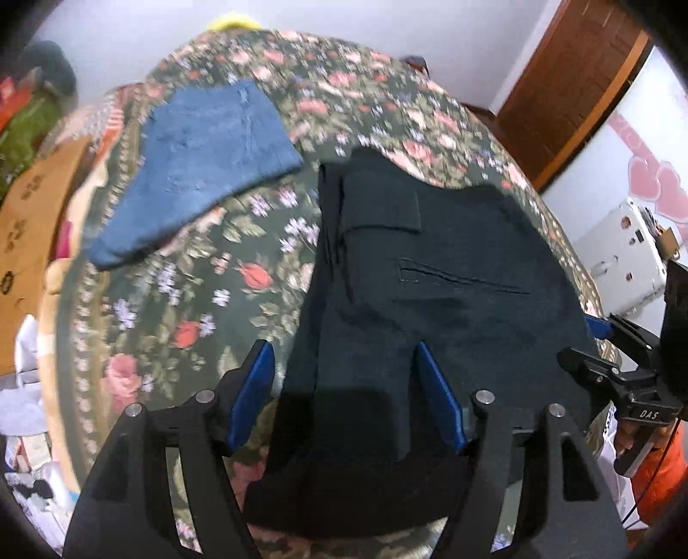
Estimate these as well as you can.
Prompt: Which is farther out, the surface at (334, 122) or the floral bedspread at (181, 301)?
Response: surface at (334, 122)

Prompt: Which object has the greater depth, the surface at (204, 344) or the surface at (404, 57)?
Response: surface at (404, 57)

Prompt: Is it the surface at (216, 135) or the surface at (477, 291) that's farther from the camera?
Response: surface at (216, 135)

Prompt: Depth to the surface at (426, 122), please. [mm]
Response: 388

Prompt: What depth would a depth sensor at the camera report for the surface at (298, 144)? [mm]
Response: 254

Prompt: how far the surface at (334, 122) from the surface at (298, 144)
[mm]
Response: 66

Prompt: Find the real distance, not the image one, between the surface at (216, 135) and the surface at (404, 57). [mm]
Response: 1562

